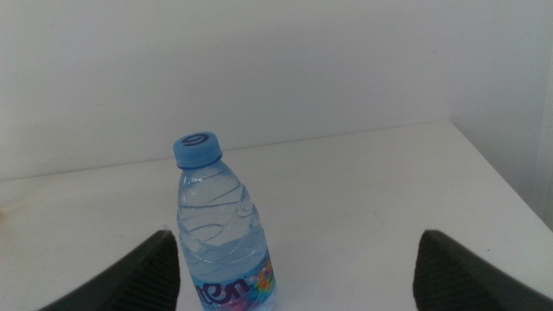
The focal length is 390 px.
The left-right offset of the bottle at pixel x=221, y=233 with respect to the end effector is 5cm to the left.
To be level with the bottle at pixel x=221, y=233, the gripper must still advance 14cm.
